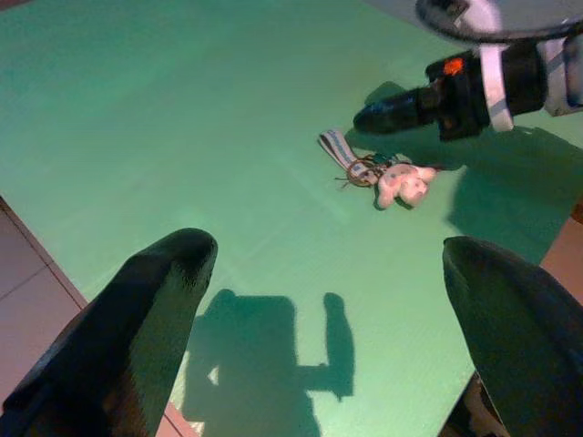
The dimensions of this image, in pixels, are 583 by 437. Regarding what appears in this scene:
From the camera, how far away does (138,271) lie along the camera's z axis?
0.072 m

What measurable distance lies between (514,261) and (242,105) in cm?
32.6

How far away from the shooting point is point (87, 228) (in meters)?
0.284

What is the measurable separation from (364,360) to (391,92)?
27.4cm

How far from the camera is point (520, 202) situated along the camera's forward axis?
1.028ft

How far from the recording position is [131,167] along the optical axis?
12.47 inches

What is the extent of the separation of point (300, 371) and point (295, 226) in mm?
108

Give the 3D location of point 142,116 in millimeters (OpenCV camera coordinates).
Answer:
(-145, -101, 350)

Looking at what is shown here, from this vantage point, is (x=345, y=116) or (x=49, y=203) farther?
(x=345, y=116)

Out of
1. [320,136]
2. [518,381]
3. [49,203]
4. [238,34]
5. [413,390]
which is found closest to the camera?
[518,381]

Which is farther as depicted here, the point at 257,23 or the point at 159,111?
the point at 257,23

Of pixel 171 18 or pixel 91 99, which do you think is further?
pixel 171 18

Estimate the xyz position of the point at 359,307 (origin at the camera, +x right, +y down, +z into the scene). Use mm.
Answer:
(46, 60, 260)

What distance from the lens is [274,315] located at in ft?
0.836

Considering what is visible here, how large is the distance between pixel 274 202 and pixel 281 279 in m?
0.068

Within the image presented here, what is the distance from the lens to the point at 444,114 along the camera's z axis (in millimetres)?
260

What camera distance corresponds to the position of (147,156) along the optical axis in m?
0.324

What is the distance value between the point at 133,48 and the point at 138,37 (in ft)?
0.068

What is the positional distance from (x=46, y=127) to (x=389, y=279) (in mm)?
332

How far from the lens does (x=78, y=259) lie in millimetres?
270

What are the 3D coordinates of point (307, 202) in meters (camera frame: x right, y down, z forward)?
(0.011, -0.016, 0.306)

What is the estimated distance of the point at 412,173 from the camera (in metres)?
0.297

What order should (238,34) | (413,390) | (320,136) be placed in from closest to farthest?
(413,390)
(320,136)
(238,34)
